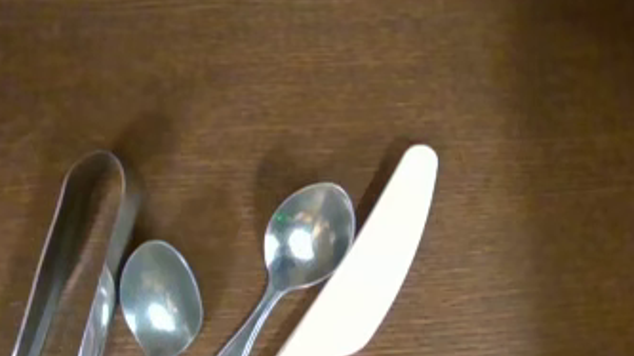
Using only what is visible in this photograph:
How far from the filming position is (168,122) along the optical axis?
8.64 inches

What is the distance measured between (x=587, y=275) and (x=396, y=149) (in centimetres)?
7.7

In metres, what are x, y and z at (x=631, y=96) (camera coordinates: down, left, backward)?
(-0.028, -0.109, -0.212)

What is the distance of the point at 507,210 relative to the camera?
209 millimetres

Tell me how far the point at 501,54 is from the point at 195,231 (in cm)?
12.3

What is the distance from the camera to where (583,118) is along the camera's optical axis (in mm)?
212

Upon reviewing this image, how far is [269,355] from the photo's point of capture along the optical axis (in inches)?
8.17

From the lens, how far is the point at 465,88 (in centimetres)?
21.5

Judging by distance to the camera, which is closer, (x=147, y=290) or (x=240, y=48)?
(x=147, y=290)

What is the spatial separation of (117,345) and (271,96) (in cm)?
10.1

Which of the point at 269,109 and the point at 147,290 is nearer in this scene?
the point at 147,290

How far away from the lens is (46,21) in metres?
0.226

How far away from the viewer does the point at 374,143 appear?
21.5cm

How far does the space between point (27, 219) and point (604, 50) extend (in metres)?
0.210

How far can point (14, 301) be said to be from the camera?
215mm

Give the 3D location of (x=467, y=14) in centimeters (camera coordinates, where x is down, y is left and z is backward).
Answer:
(-5.8, -5.3, -21.8)

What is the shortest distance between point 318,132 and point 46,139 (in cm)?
9.6

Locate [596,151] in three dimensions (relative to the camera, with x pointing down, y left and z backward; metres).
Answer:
(-0.009, -0.097, -0.210)

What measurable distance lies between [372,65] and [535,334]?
0.353 feet

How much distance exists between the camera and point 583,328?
20.3 cm
